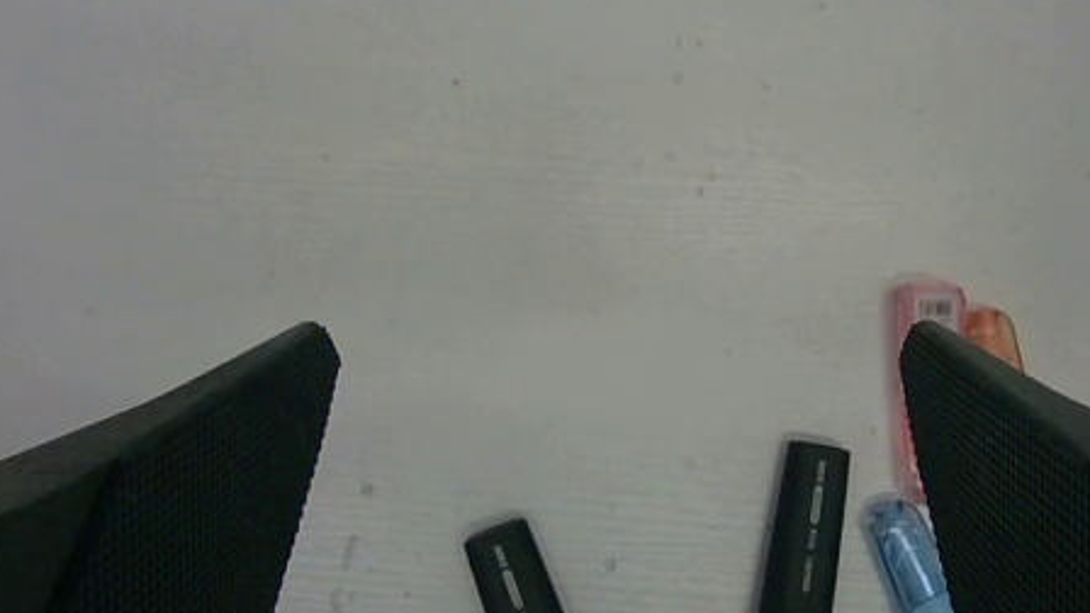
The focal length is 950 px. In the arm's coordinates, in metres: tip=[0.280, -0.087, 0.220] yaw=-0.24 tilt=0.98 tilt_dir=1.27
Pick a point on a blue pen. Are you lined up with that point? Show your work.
Blue pen: pixel (901, 536)
Where the gripper would land if lowered vertically: (575, 367)
Error right in the picture ≈ 0.122 m
Error up in the picture ≈ -0.062 m
Picture right, in the arm's axes = (cos(yaw), sin(yaw)) = (cos(-0.24), sin(-0.24)) = (0.971, -0.238)
Picture up, in the arm's axes = (-sin(yaw), cos(yaw)) = (0.238, 0.971)
Move = error right * picture right + error up * picture up = 0.122 * (0.971, -0.238) + (-0.062) * (0.238, 0.971) = (0.104, -0.089) m
Goal = tip + move = (0.280, -0.087) + (0.104, -0.089) = (0.384, -0.176) m
Distance to move = sqrt(0.104^2 + (-0.089)^2) = 0.137 m
Lined up (within 0.02 m)? 0.137 >= 0.02, so no
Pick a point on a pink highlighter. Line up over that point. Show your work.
Pink highlighter: pixel (928, 300)
Where the gripper would land if lowered vertically: (575, 367)
Error right in the picture ≈ 0.133 m
Error up in the picture ≈ 0.026 m
Picture right, in the arm's axes = (cos(yaw), sin(yaw)) = (cos(-0.24), sin(-0.24)) = (0.971, -0.238)
Picture up, in the arm's axes = (-sin(yaw), cos(yaw)) = (0.238, 0.971)
Move = error right * picture right + error up * picture up = 0.133 * (0.971, -0.238) + 0.026 * (0.238, 0.971) = (0.135, -0.006) m
Goal = tip + move = (0.280, -0.087) + (0.135, -0.006) = (0.415, -0.093) m
Distance to move = sqrt(0.135^2 + (-0.006)^2) = 0.135 m
Lined up before the move (within 0.02 m)? 0.135 >= 0.02, so no
